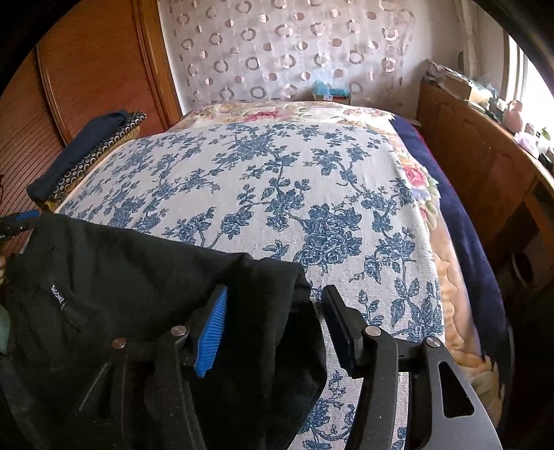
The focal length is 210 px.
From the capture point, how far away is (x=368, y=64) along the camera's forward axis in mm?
1323

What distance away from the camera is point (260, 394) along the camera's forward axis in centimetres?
9.0

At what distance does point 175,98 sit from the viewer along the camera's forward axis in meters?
1.76

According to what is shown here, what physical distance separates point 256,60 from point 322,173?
198.7 centimetres

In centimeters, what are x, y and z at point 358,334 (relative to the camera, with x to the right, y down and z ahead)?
(3.3, 3.9, 7.6)

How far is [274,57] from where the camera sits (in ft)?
4.74

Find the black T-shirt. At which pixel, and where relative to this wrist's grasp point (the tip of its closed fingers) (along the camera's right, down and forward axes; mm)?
(145, 273), offset (-99, -9, 12)

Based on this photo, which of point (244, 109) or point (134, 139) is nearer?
point (134, 139)

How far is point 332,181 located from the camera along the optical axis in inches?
8.67

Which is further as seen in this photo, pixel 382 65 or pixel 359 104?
pixel 359 104

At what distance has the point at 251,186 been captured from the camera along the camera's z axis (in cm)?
22.3

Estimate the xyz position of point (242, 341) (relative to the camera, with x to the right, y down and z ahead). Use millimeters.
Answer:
(-18, 58, 110)

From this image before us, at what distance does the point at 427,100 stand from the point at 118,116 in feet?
6.97

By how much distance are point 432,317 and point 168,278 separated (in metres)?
0.19

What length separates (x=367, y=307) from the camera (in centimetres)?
13.1

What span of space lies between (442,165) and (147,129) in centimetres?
207.6

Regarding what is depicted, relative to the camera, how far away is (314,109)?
1.10 m

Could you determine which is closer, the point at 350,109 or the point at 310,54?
the point at 350,109
